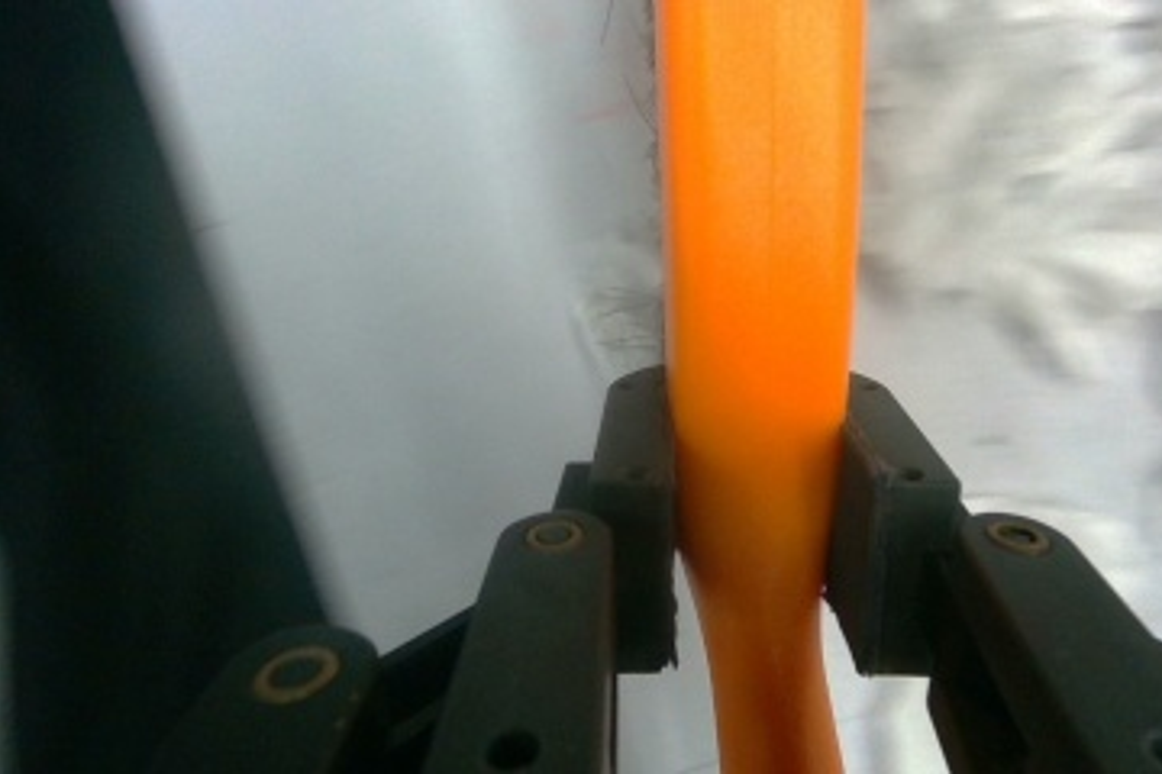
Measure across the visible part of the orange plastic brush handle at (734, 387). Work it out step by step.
Physical size ≈ 2.1 cm
Opposite edges: (672, 387), (844, 387)
Size in the image = 844 - 672 = 172 px
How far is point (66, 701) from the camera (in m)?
0.163
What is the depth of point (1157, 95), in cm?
15.6
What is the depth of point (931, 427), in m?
0.159
